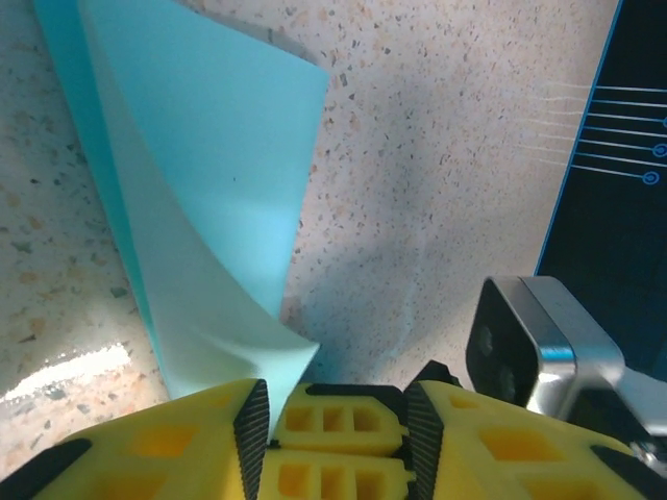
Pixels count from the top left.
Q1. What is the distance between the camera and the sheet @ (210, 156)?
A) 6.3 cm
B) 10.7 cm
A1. B) 10.7 cm

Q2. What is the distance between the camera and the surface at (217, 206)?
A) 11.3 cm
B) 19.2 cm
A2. A) 11.3 cm

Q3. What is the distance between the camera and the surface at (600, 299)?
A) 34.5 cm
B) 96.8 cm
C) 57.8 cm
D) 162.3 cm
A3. C) 57.8 cm

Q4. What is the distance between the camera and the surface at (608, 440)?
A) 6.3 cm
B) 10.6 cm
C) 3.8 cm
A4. A) 6.3 cm

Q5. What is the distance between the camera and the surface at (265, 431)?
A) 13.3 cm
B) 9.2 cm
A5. B) 9.2 cm

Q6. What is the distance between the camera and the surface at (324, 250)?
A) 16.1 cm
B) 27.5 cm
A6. A) 16.1 cm

